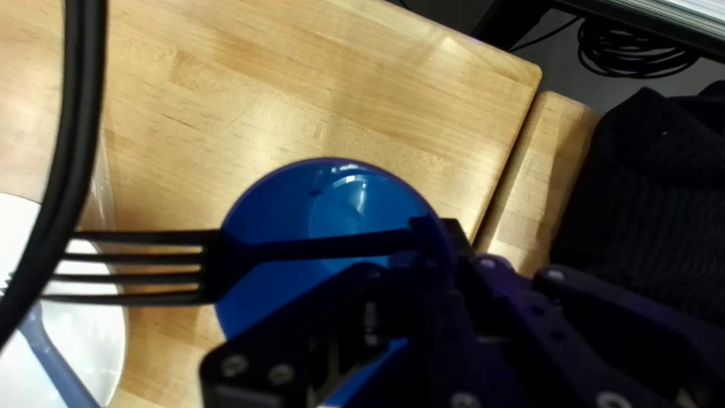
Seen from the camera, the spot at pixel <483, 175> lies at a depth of 33 centimetres.
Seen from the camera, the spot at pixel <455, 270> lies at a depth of 13 centimetres.
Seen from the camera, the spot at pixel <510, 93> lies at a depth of 33 centimetres.
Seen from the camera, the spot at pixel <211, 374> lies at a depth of 8 centimetres.
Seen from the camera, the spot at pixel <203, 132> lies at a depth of 33 centimetres.
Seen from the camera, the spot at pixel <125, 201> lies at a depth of 33 centimetres.
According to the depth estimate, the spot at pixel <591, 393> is 7 centimetres from the camera.
